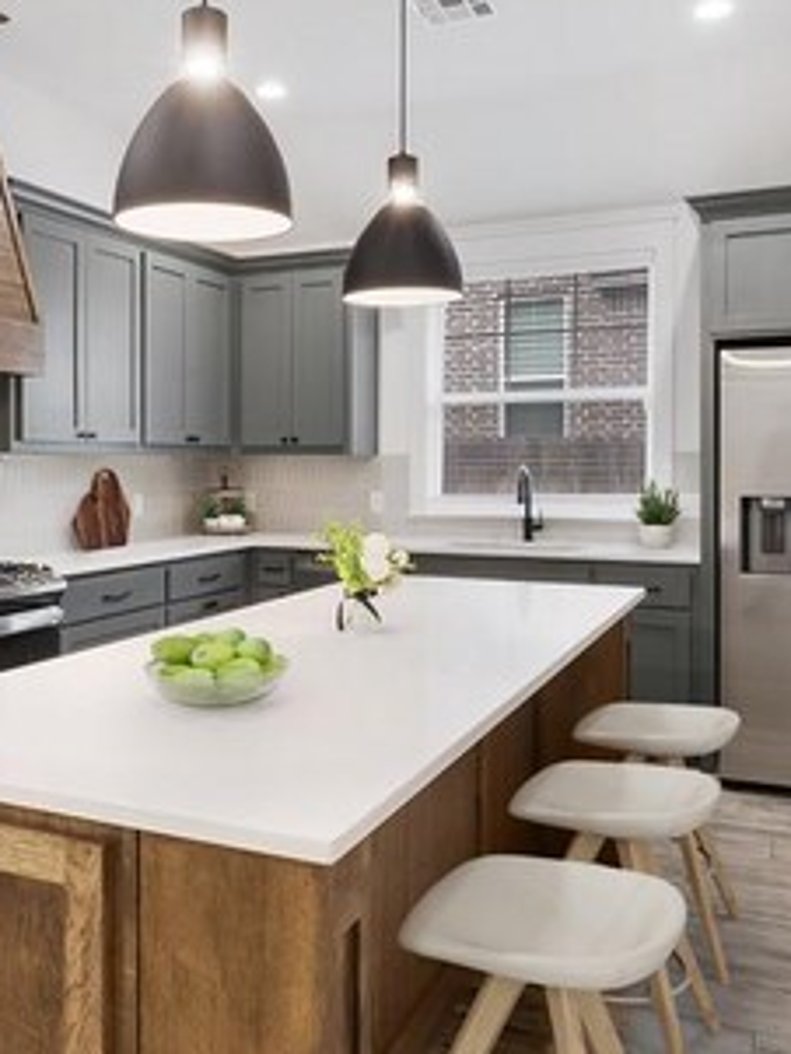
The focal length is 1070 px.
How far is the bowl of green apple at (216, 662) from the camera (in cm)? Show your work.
Edge pixels: (147, 668), (285, 668)
True size ≈ 24.9 cm
Apparent size = 285 − 147 = 138 px
Distance from the camera = focal length × true size / apparent size = 1070 × 24.9 / 138 = 193.1 cm
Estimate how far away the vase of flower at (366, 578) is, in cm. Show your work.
Edge pixels: (342, 524), (342, 631)
True size ≈ 27.4 cm
Apparent size = 631 − 524 = 107 px
Distance from the camera = focal length × true size / apparent size = 1070 × 27.4 / 107 = 274.0 cm
